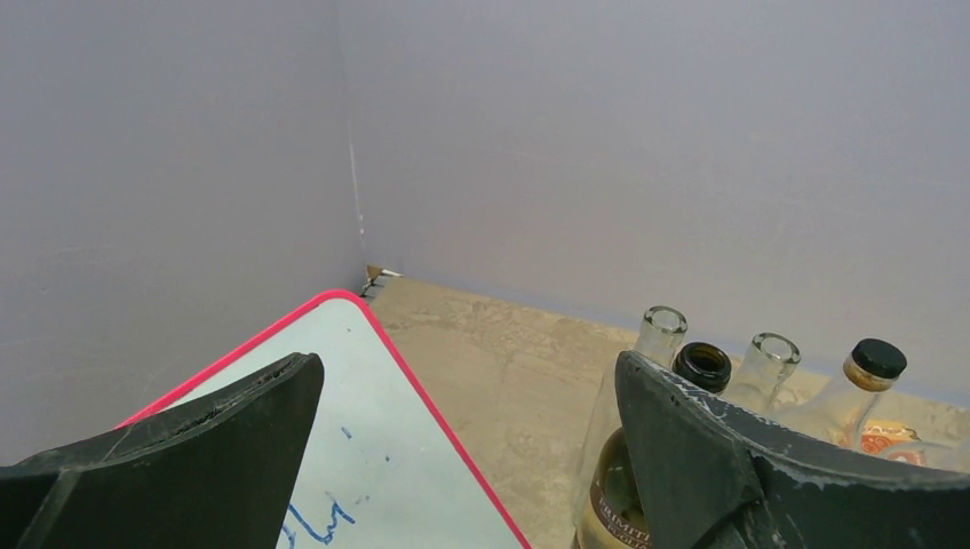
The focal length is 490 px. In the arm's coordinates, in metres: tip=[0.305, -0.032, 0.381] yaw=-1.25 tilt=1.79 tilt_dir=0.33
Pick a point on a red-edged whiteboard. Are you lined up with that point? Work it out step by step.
Red-edged whiteboard: at (378, 458)
Going straight down, the gripper lands: below the picture
Offset right in the picture ≈ -0.060 m
Offset up in the picture ≈ 0.097 m
Picture right, in the arm's axes = (cos(yaw), sin(yaw)) = (cos(-1.25), sin(-1.25)) = (0.315, -0.949)
Picture up, in the arm's axes = (-sin(yaw), cos(yaw)) = (0.949, 0.315)
Move = offset right × picture right + offset up × picture up = -0.060 × (0.315, -0.949) + 0.097 × (0.949, 0.315) = (0.073, 0.087) m
New position = tip + move = (0.305, -0.032) + (0.073, 0.087) = (0.378, 0.055) m
Length of the move = √(0.073² + 0.087²) = 0.114 m
Lined up (within 0.02 m)? 0.114 ≥ 0.02, so no
